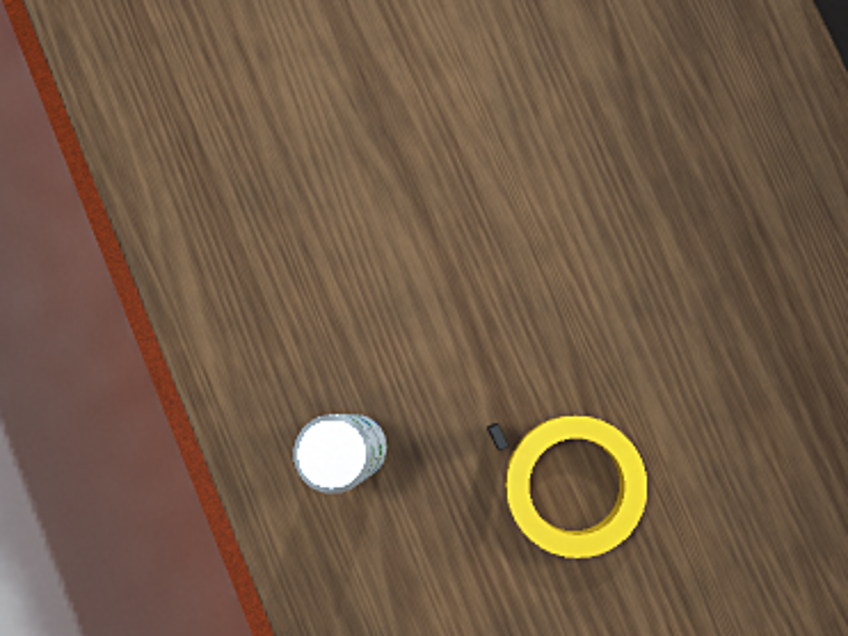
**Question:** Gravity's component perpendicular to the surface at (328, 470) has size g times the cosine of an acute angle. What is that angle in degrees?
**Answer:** 0 deg

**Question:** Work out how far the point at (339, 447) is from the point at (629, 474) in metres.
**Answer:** 0.243 meters

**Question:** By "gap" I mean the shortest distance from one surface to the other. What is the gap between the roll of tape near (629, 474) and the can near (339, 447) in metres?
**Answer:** 0.099 meters

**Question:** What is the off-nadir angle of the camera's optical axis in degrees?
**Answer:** 7 deg

